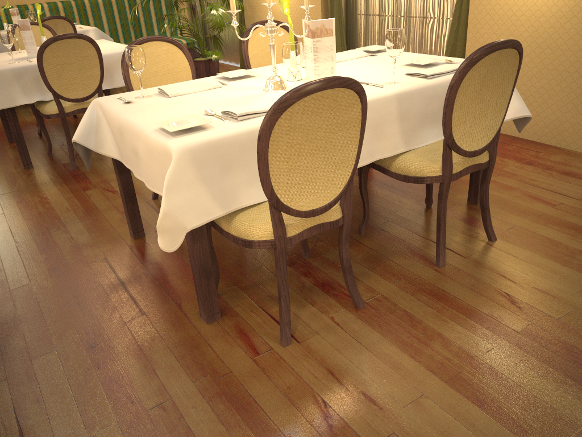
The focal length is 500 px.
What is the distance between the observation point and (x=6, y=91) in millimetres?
3576

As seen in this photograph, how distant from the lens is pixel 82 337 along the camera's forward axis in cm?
200

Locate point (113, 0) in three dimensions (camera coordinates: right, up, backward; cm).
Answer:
(-266, 326, -754)

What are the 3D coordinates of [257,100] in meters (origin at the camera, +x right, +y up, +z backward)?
(-0.14, 0.50, -2.15)

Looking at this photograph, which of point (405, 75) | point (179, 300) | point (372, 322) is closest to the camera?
point (372, 322)

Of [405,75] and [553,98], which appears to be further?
[553,98]

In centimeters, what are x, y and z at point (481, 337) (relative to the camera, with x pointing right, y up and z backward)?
(70, -43, -184)

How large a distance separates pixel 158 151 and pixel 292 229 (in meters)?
0.55

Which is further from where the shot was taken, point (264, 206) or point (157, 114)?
point (157, 114)

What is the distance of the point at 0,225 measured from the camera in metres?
3.00

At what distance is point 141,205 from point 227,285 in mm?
1129

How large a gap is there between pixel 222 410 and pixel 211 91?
56.3 inches

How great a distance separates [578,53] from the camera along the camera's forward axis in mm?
3214

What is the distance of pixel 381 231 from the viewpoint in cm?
260

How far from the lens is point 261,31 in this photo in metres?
3.24

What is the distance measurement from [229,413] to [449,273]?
1.15 metres

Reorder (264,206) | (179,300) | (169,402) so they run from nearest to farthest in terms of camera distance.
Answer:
(169,402), (264,206), (179,300)

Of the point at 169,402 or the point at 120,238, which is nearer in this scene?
the point at 169,402

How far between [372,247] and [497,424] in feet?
3.59

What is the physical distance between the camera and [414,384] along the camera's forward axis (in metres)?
1.66

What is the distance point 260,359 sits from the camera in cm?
182

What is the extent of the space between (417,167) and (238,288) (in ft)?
3.09

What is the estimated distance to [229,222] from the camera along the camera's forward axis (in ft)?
5.99
